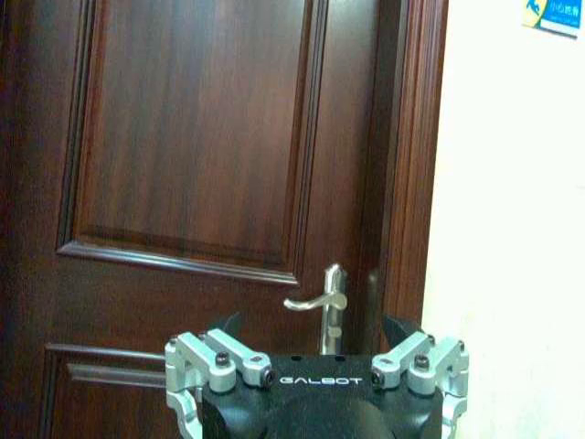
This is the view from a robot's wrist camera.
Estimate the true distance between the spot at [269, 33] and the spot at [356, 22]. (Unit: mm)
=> The estimated distance from the spot at [356, 22] to the spot at [269, 33] is 184 mm.
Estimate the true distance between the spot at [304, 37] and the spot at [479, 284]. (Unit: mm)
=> The estimated distance from the spot at [479, 284] to the spot at [304, 37] is 491 mm.
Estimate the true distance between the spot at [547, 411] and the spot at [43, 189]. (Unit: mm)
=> The estimated distance from the spot at [43, 189] to the spot at [547, 411] is 985 mm.
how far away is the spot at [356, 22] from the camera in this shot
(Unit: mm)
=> The spot at [356, 22] is at a depth of 613 mm.
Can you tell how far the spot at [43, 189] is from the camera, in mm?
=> The camera's distance to the spot at [43, 189] comes out to 530 mm.
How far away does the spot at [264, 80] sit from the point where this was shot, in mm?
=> The spot at [264, 80] lies at roughly 587 mm from the camera.
